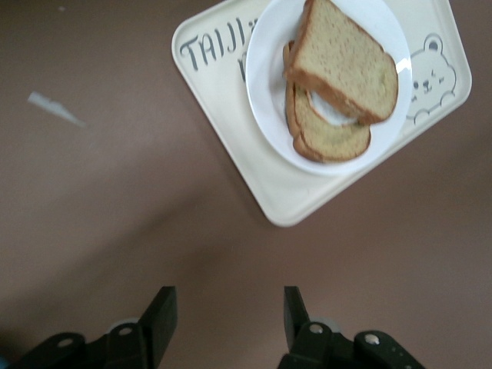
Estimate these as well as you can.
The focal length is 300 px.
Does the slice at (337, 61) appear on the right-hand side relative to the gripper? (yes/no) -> yes
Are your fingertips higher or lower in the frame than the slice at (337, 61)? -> lower
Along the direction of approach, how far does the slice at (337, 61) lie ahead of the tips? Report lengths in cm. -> 16.6 cm
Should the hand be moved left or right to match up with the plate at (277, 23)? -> right
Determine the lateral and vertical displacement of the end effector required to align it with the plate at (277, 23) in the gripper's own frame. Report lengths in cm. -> 4.5 cm to the right; 24.2 cm up
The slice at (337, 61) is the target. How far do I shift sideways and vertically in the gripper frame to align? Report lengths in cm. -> 10.4 cm to the right; 18.2 cm up
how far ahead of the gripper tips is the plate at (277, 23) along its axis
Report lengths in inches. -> 8.3 in
